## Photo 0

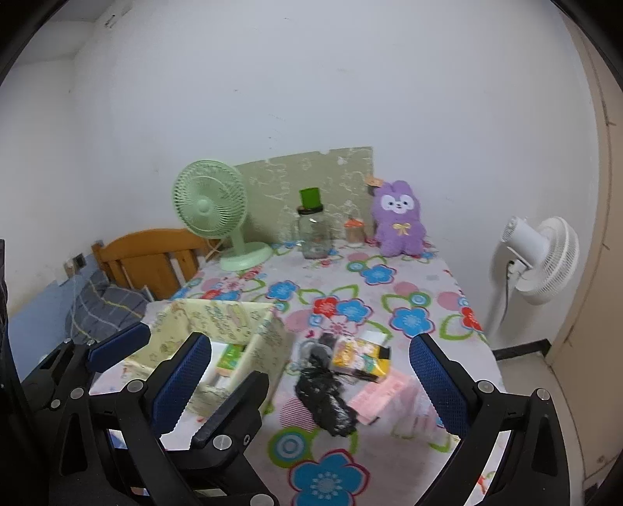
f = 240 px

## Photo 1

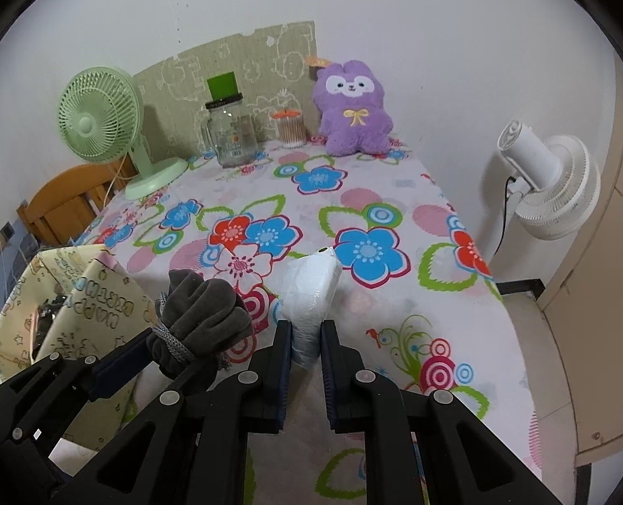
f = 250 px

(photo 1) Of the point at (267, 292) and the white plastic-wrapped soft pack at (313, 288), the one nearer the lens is the white plastic-wrapped soft pack at (313, 288).
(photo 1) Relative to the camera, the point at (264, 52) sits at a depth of 40.9 centimetres.
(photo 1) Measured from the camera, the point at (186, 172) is 49.0 centimetres away.
